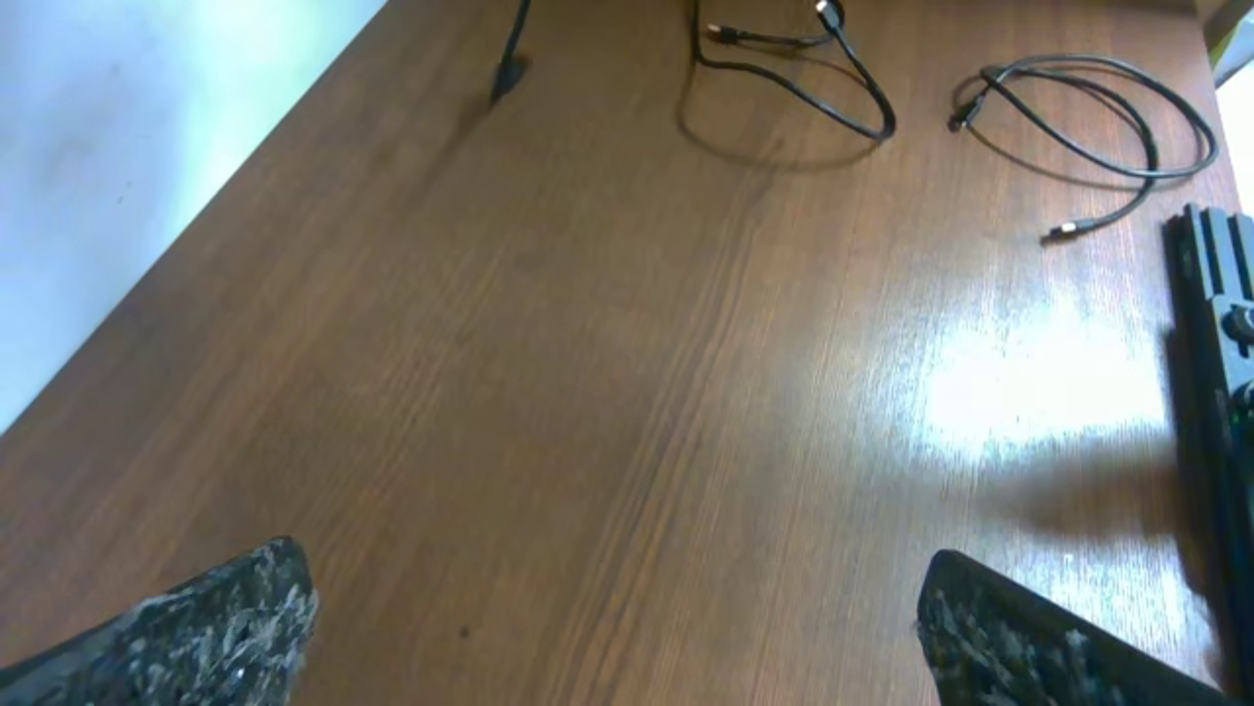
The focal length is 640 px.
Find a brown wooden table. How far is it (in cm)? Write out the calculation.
Pixel: (586, 393)
Edge pixels: (77, 353), (1162, 353)
Apparent span = 1162 - 77 = 1085 px
True span ~ 76.6 cm
Depth = focal length * true span / apparent span = 640 * 76.6 / 1085 = 45.2 cm
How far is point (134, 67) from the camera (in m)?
0.415
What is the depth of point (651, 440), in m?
0.412
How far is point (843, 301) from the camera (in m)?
0.471
